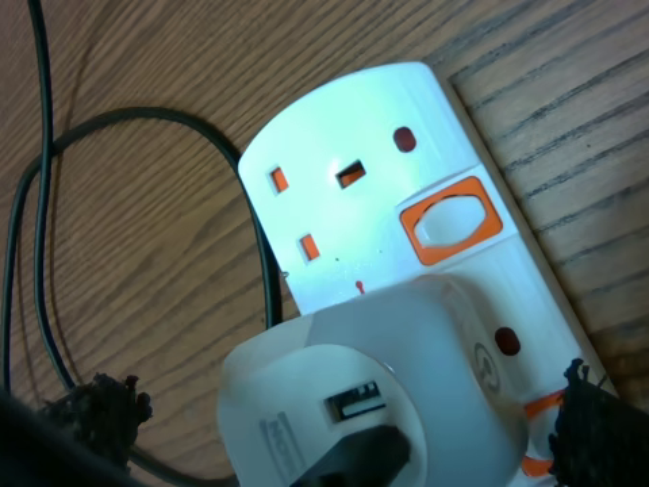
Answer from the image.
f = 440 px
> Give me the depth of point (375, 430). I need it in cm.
Close to 7.8 cm.
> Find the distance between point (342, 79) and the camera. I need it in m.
About 0.117 m from the camera.
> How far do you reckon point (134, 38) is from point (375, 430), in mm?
About 199 mm apart.
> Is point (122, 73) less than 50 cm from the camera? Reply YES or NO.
YES.
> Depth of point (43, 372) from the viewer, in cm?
Its depth is about 27.6 cm.
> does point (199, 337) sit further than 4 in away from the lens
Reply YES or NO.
YES.
